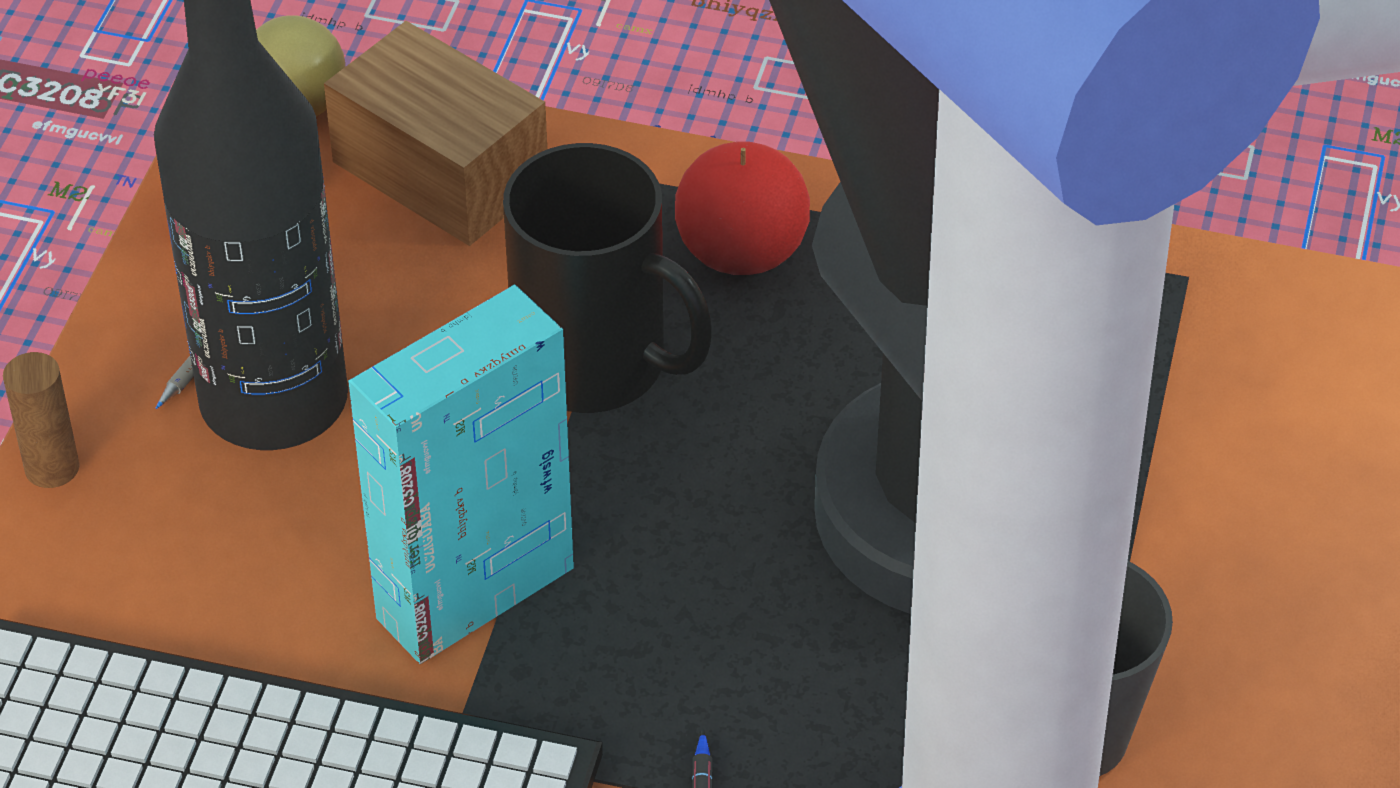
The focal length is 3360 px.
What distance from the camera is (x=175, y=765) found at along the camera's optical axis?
1533 millimetres

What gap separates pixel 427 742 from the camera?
1.542 m

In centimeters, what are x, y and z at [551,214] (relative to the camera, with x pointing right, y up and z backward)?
(-7.5, 9.0, -169.0)

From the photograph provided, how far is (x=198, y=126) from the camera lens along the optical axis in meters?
1.535

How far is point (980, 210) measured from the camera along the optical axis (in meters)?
1.025

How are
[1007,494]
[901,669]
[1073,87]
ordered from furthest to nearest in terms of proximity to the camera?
[901,669] → [1007,494] → [1073,87]

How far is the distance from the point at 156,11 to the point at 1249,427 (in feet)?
5.003

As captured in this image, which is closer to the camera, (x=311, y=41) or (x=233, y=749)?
(x=233, y=749)

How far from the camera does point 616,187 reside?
1677 mm

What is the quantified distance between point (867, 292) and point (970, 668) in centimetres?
35.1

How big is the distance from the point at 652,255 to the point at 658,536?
13.7 centimetres

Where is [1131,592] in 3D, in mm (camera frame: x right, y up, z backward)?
(196, -90, -1523)

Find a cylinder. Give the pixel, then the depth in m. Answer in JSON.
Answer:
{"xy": [41, 419], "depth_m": 1.630}

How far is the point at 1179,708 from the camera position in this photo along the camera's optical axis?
1579mm

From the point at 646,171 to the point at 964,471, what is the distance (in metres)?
0.560

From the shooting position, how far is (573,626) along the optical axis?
160.8 cm

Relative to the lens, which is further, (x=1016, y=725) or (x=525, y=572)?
(x=525, y=572)

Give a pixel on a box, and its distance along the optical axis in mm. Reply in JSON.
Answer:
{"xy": [465, 471], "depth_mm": 1519}

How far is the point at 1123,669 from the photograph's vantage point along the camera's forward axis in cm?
155.2
